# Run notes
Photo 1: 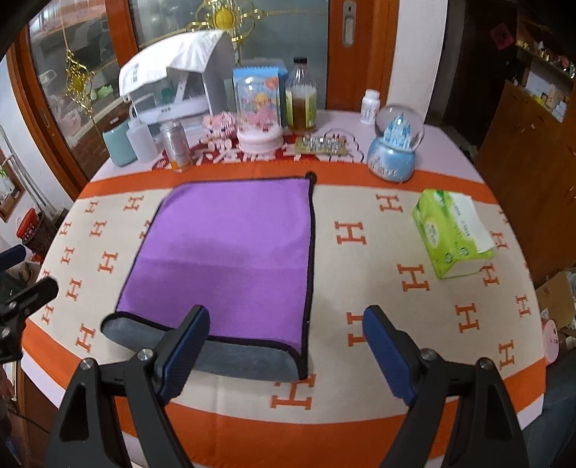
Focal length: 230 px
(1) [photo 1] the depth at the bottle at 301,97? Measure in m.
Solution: 0.453 meters
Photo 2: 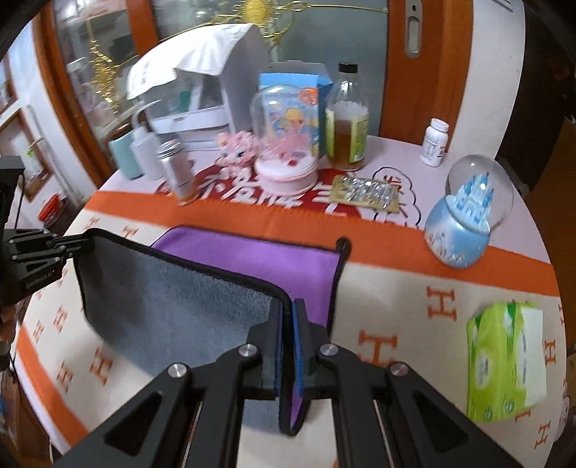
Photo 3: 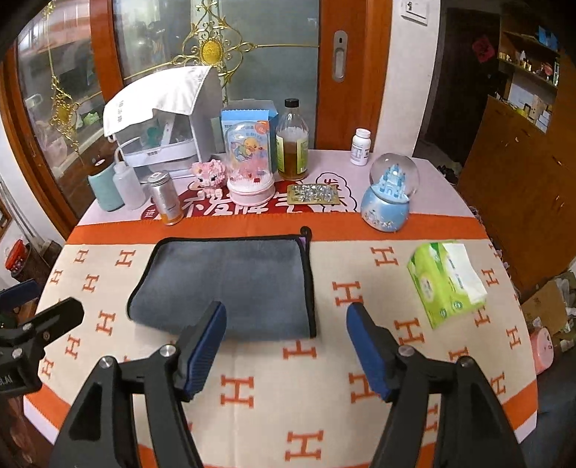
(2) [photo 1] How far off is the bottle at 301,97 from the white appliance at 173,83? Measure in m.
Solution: 0.339 meters
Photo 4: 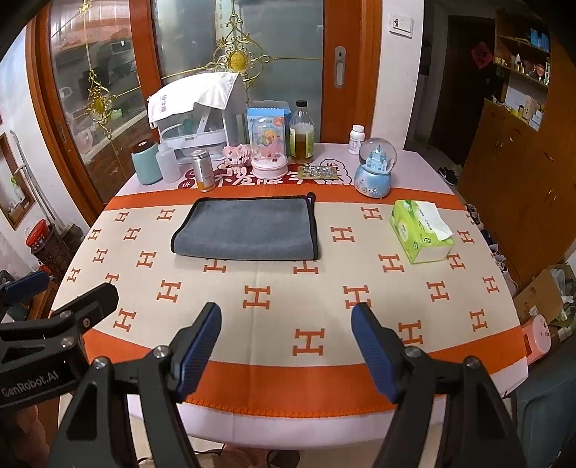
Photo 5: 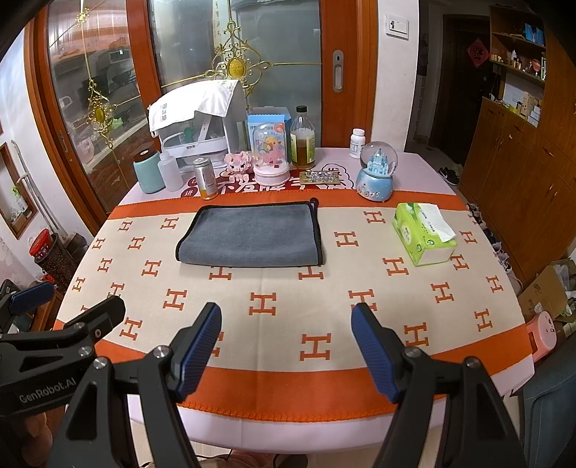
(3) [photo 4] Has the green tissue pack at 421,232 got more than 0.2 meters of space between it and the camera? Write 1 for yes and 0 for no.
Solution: 1
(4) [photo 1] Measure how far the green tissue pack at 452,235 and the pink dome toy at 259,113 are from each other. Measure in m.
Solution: 0.435 meters
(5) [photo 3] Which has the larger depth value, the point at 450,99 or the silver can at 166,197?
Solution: the point at 450,99
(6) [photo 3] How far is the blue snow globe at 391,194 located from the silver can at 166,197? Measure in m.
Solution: 0.438 meters
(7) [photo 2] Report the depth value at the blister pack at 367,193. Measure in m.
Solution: 0.353 meters
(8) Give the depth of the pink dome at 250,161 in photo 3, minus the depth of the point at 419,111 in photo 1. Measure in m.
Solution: -0.142 meters
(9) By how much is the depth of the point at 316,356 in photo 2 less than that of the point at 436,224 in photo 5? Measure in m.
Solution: 0.334 meters
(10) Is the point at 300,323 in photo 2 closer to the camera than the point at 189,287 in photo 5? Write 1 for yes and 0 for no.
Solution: 1
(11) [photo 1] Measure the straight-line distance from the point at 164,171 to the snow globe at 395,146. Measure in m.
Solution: 0.506 meters
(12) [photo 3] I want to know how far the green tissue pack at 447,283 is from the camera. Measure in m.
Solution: 0.279 meters
